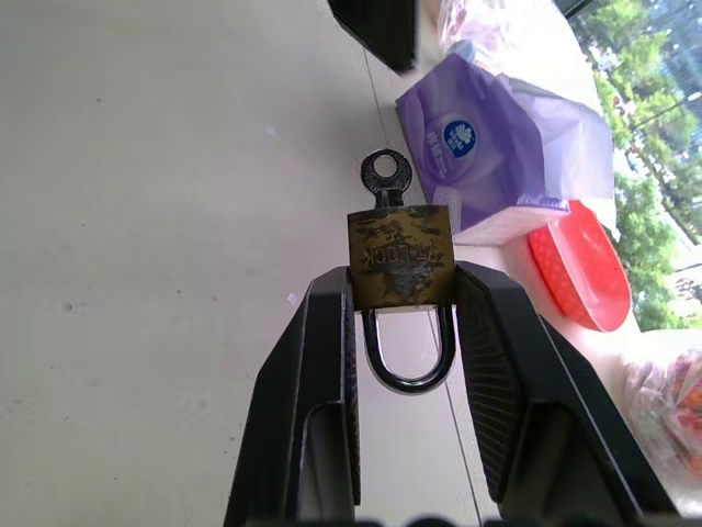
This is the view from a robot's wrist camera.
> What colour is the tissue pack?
The tissue pack is purple.
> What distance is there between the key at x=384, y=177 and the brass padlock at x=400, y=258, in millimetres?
25
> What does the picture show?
A black gripper holds a padlock with a key in it above a pale surface, with a purple tissue pack, a red plastic item and a window nearby.
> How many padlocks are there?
There is one padlock.
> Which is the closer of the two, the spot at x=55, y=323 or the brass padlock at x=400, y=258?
brass padlock at x=400, y=258
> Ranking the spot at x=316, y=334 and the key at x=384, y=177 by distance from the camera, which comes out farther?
key at x=384, y=177
